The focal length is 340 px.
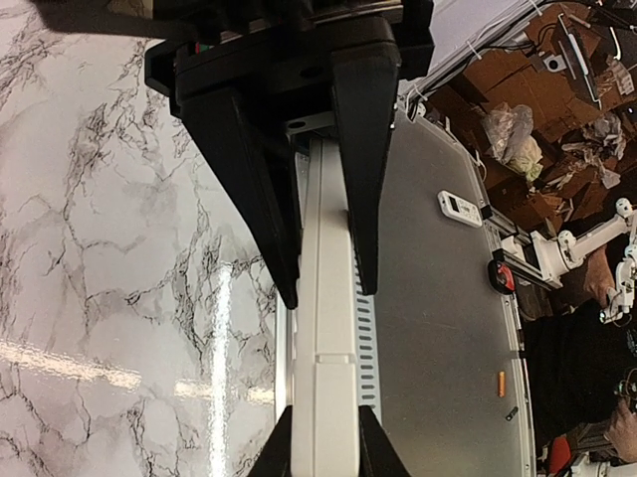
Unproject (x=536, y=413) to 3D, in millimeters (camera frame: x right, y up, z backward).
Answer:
(569, -451, -699)

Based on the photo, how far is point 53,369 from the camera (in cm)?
17.2

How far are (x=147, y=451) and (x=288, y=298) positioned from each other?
0.190m

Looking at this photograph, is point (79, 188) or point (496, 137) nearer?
point (79, 188)

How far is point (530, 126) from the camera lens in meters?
1.648

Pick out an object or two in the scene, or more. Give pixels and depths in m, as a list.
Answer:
- small orange-red battery [501,384]: 0.487 m
- remote [460,209]: 0.589 m

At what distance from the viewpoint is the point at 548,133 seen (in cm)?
233.8

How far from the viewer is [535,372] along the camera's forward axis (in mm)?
736

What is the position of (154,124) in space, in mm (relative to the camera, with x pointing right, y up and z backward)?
(-174, 124, -299)

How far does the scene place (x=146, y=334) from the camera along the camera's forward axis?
0.746 feet

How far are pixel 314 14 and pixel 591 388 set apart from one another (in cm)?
94.9

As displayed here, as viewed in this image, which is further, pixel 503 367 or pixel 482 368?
pixel 503 367

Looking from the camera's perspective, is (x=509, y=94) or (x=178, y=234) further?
(x=509, y=94)

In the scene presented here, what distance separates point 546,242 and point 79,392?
1.040 metres

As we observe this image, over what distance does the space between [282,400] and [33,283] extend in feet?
0.744

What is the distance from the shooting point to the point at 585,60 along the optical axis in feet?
1.392

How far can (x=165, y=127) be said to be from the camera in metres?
0.307

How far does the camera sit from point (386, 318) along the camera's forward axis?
38.8cm
